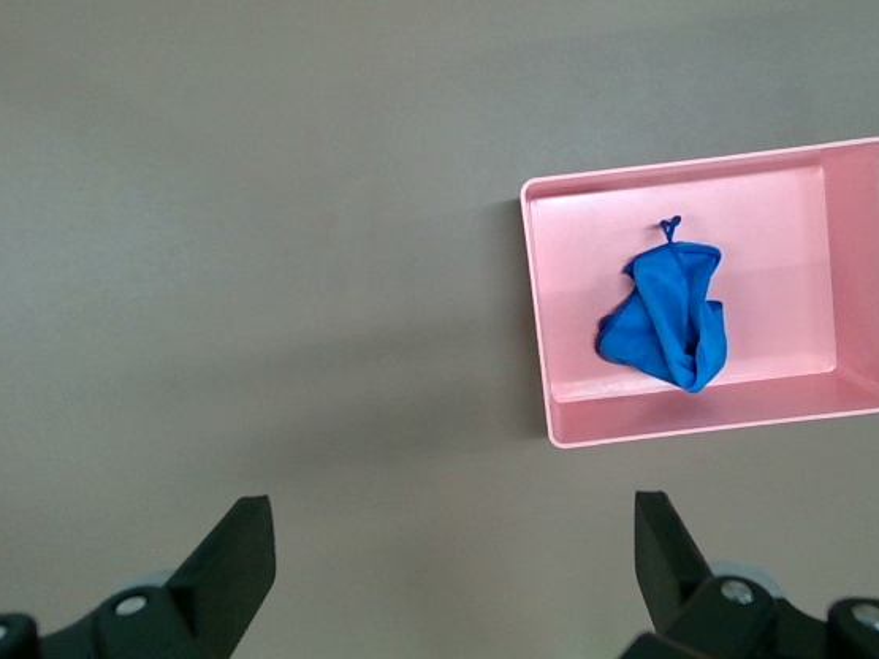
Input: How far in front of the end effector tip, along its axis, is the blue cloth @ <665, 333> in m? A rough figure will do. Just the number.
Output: 0.40
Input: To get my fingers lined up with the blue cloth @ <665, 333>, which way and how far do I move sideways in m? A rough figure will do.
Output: 0.17 to the right
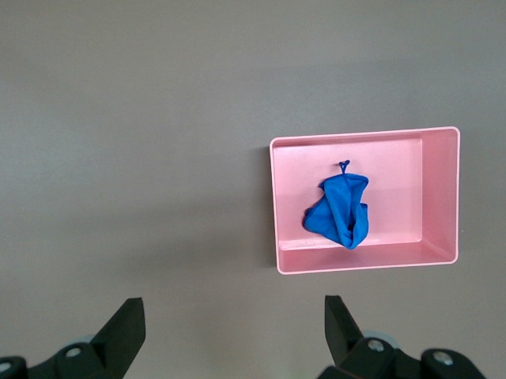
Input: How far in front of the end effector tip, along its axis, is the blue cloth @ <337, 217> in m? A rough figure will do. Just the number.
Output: 0.40
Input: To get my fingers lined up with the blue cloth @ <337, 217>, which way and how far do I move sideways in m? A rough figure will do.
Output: 0.17 to the right
